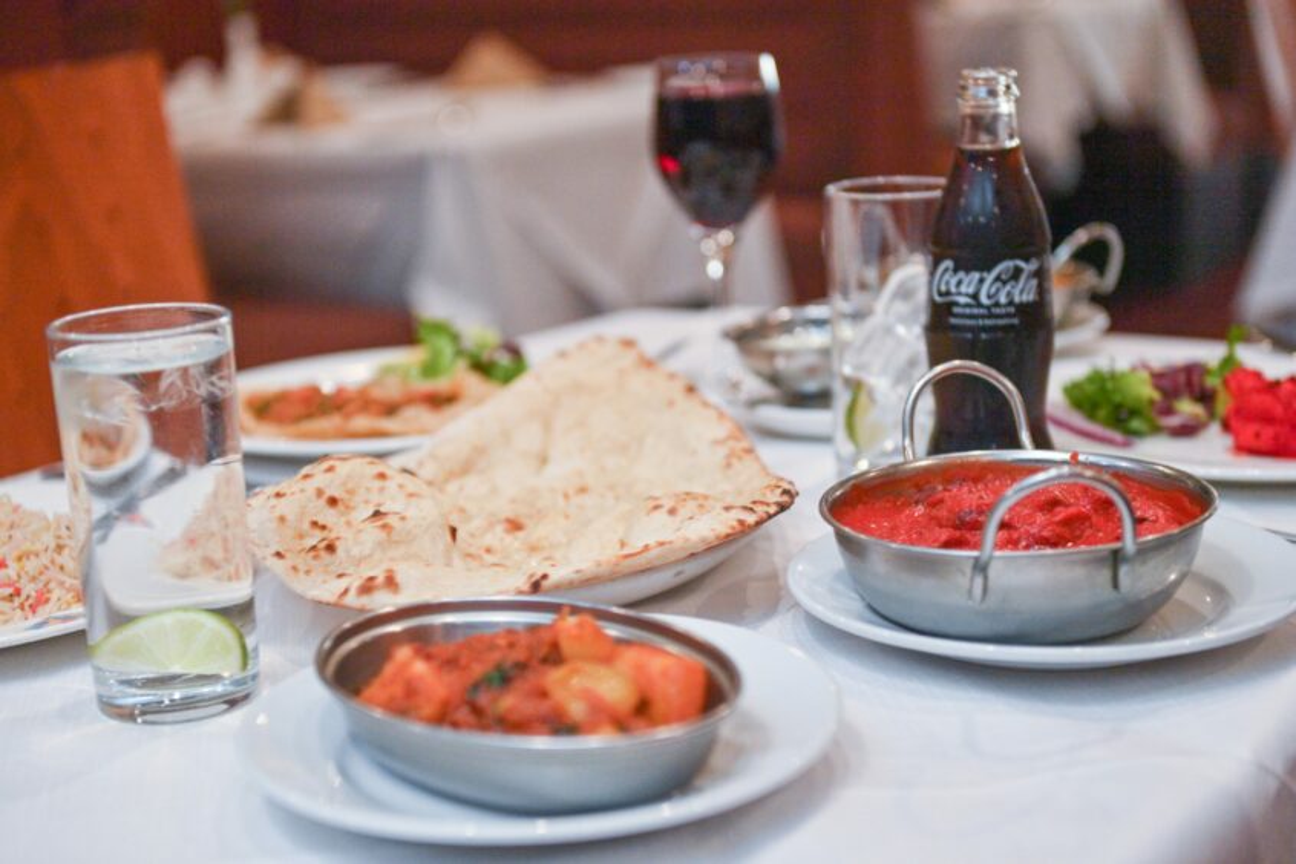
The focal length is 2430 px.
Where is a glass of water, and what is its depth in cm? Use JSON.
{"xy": [157, 506], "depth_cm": 85.6}
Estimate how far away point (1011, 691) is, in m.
0.86
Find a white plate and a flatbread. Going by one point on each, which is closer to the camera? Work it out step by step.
White plate: pixel (417, 814), depth ≈ 76.0 cm
Flatbread: pixel (524, 490), depth ≈ 106.5 cm
Compare the depths: 76.0 < 106.5
Closer to the camera: white plate
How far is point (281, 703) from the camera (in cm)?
82.0
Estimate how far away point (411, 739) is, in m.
0.75
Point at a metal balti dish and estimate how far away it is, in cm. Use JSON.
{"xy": [521, 756], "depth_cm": 73.1}
